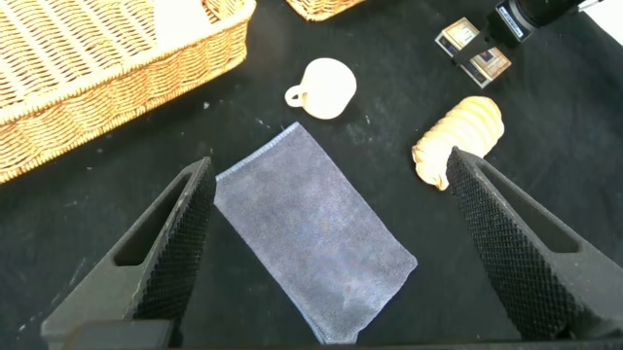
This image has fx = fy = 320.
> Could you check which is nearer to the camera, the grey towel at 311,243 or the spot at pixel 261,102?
grey towel at 311,243
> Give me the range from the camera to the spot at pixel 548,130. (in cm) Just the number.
43.5
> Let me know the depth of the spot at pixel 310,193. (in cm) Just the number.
29.4
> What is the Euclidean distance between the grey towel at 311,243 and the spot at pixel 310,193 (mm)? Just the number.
47
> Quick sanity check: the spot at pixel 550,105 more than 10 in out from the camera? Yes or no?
yes
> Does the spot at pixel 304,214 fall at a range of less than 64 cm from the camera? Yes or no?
yes
